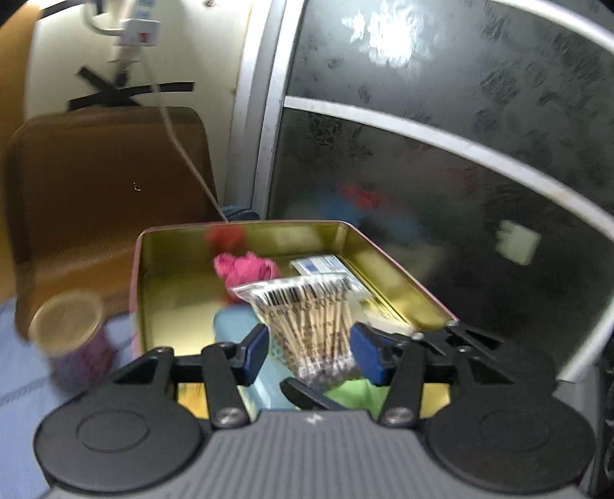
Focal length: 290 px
<question>Estimate the camera's range to the spot at (267,167). Answer in a sentence.</question>
<answer>The spot at (267,167) sits about 56.2 centimetres away.</answer>
<question>what is distance of the spot at (220,136) to the camera
Answer in a sentence.</question>
<answer>The spot at (220,136) sits about 51.7 centimetres away.</answer>
<question>how far apart the spot at (507,222) and the spot at (340,186)
Answer in a sentence.</question>
<answer>That's roughly 28.3 centimetres.</answer>
<question>From the camera's point of view, which is nearer: the spot at (173,167) or the spot at (340,186)? Answer in a sentence.</question>
<answer>The spot at (173,167) is closer to the camera.</answer>
